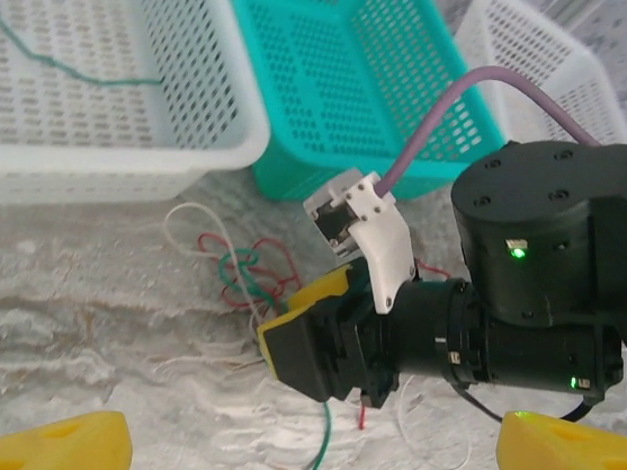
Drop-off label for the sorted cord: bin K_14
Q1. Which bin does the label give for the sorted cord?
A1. The label gives bin K_14.

Q2. Work out how far left or right the point near (243, 271) is from the claw. Report lengths in m. Roughly is fine.
A2. left 0.06

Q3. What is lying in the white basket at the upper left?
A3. A green cord

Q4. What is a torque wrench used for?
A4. It is used to tighten a bolt or nut to a set torque.

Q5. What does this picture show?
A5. A black robot arm with a yellow-tipped gripper reaches over a pale, streaked surface with tangled red, green and white cords, near white and teal plastic baskets.

Q6. Going 0.33 meters along the direction the fingers point: short of the point near (243, 271) still? Return a boolean.
A6. false

